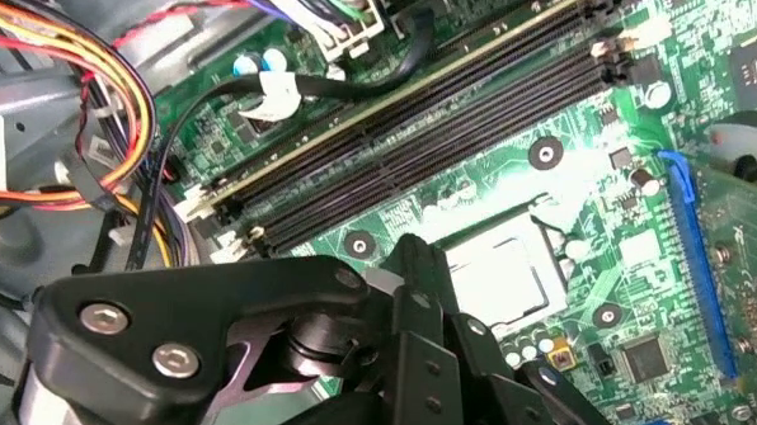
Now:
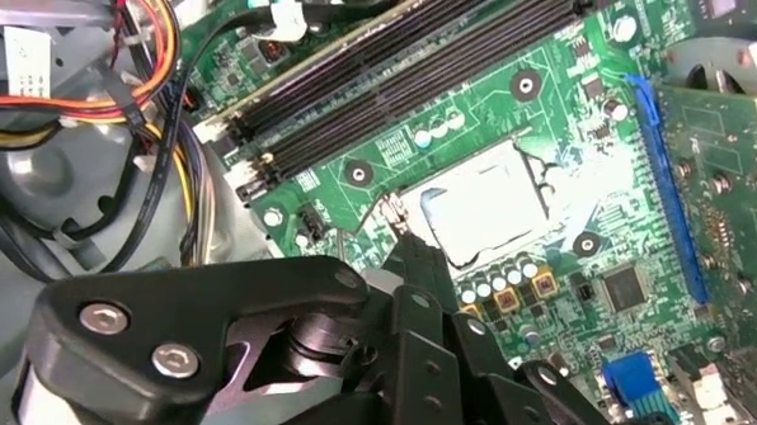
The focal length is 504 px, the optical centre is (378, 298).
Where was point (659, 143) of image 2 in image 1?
[693, 219]
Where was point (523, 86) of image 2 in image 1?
[543, 155]
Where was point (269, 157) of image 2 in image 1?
[260, 231]
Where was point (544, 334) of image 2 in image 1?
hidden
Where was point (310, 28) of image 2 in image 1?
[304, 98]
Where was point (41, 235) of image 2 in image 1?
[9, 305]
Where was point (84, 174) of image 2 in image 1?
[55, 241]
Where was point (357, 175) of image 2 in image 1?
[358, 247]
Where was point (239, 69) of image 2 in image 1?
[224, 136]
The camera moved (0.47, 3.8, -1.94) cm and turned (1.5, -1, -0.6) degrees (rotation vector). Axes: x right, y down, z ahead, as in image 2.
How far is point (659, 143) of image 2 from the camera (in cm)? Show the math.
In image 1: (693, 219)
Lens distortion: small
With the camera's turn undone = (693, 219) rotated by (-1.5, 1, 0.6) degrees = (705, 235)
Disparity in y = 235 − 143 = 92 px
Pixels from centre = 235 − 298 = -63 px
Depth = (focal length × move down − pixels from centre × move ahead) / disparity = (504 × 3.8 − (-63) × (-1.94)) / 92 = (1915.2 − 122.22) / 92 = 1792.98 / 92 = 19.5 cm
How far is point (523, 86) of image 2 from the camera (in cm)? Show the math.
In image 1: (543, 155)
Lens distortion: small
With the camera's turn undone = (543, 155) rotated by (-1.5, 1, 0.6) degrees = (553, 170)
Disparity in y = 170 − 86 = 84 px
Pixels from centre = 170 − 298 = -128 px
Depth = (focal length × move down − pixels from centre × move ahead) / disparity = (504 × 3.8 − (-128) × (-1.94)) / 84 = (1915.2 − 248.32) / 84 = 1666.88 / 84 = 19.8 cm
